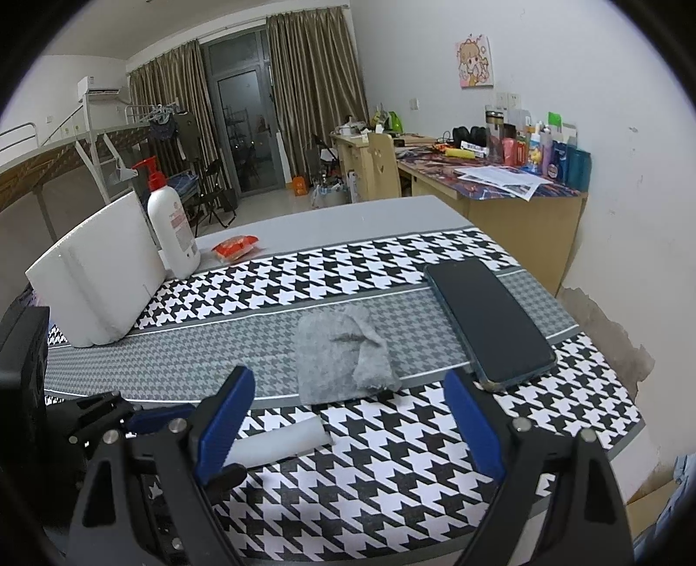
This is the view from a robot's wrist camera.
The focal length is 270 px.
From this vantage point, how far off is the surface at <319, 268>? 0.33 meters
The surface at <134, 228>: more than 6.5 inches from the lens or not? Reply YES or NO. YES
